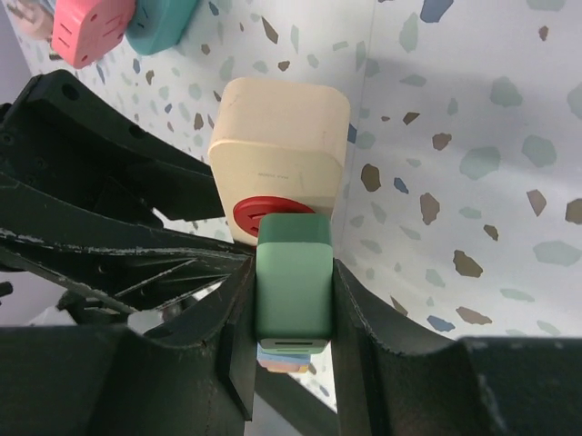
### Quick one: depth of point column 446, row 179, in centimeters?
19.5 cm

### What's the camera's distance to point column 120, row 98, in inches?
15.7 in

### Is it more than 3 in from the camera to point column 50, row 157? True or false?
True

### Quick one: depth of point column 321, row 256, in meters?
0.121 m

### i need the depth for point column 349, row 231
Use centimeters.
26.2 cm

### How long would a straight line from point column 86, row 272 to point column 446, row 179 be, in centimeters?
18.7 cm

